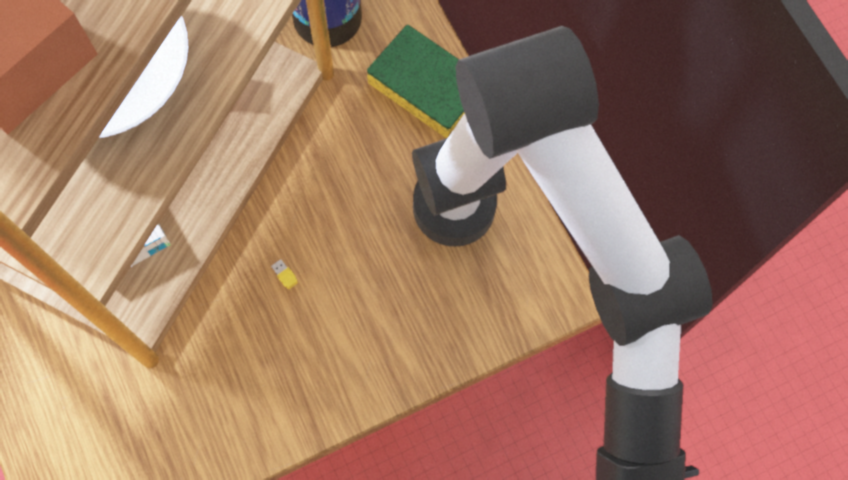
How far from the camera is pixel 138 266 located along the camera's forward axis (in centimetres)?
101.4

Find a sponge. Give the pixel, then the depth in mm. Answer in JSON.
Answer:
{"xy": [419, 79], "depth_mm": 1071}

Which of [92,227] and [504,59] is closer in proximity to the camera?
[504,59]

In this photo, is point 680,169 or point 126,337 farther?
point 680,169

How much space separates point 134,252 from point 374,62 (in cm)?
35.7

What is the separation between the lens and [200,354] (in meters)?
1.005

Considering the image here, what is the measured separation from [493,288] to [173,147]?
350mm

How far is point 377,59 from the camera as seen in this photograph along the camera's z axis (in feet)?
3.535

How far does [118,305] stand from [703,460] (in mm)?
1042

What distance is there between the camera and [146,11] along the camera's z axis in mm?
707

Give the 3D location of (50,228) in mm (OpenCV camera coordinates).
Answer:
(-306, -9, 841)

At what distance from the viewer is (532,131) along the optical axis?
628 millimetres

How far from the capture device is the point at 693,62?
41.79 inches

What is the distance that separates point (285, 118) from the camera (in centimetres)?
106.7

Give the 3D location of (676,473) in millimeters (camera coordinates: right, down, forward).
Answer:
(196, 181, 797)

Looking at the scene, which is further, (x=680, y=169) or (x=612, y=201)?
(x=680, y=169)

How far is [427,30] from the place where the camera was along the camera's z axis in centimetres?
112.3

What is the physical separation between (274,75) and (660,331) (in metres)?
0.523
